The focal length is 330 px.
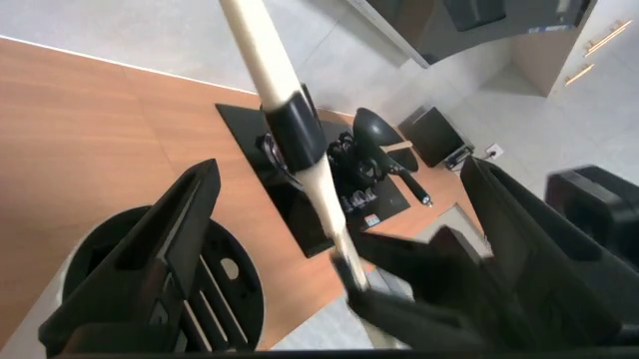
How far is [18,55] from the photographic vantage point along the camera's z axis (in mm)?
462

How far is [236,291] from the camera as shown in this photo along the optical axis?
25.6 cm

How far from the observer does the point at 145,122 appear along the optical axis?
56.9cm

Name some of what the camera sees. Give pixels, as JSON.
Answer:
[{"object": "handle", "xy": [270, 71]}]

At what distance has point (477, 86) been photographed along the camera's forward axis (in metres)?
1.794

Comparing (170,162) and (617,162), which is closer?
(170,162)

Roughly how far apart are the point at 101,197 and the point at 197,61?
1.320ft

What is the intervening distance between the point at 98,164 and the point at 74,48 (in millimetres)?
252

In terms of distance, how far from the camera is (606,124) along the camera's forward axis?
5.051 ft

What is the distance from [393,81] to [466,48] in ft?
1.017

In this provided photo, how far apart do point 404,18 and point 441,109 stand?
3.843ft

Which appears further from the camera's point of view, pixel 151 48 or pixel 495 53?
pixel 495 53

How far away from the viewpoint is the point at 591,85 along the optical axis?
1.563 m

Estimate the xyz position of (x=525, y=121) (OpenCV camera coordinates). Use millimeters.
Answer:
(1106, -331, 1715)

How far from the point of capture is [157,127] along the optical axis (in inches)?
22.96

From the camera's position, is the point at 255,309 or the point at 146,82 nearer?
the point at 255,309

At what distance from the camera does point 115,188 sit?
0.451 metres

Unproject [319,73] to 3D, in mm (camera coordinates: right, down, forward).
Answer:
(-3, -317, 931)
